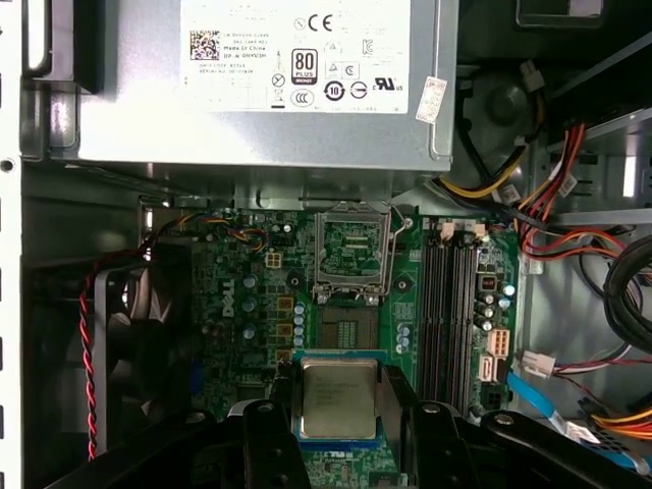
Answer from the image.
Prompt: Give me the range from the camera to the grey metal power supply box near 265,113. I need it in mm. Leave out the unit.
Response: 138

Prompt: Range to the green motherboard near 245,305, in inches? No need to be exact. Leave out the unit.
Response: 11

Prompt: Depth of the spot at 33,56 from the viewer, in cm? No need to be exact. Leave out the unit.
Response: 12

